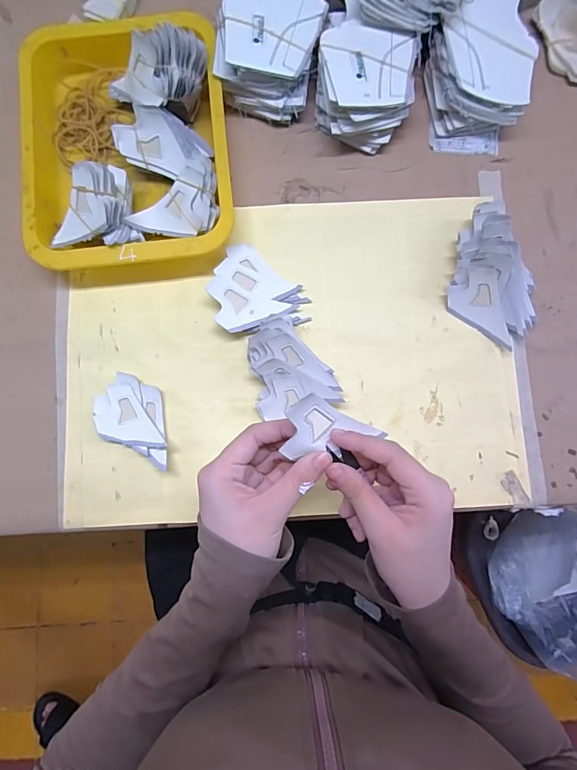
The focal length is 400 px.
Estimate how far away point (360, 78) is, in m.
0.388
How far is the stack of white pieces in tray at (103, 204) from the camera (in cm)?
38.6
